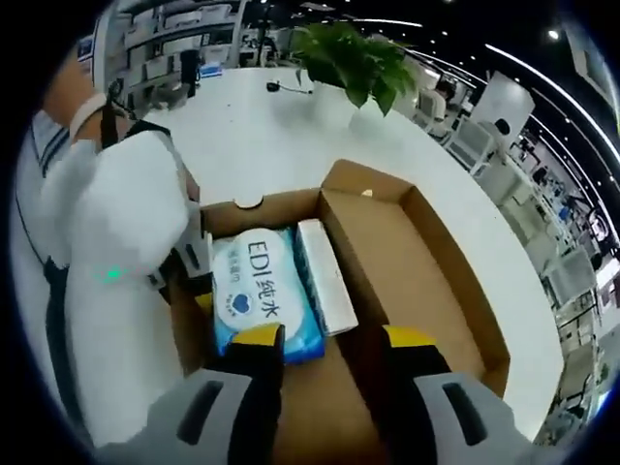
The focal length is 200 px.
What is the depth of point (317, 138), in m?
0.466
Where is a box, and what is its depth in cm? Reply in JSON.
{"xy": [426, 281], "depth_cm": 20.5}
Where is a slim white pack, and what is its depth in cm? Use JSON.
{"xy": [324, 276], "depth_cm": 17.9}
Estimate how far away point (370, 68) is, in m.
0.354
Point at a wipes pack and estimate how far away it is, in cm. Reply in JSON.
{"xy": [254, 296], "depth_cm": 15.6}
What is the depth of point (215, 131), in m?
0.406
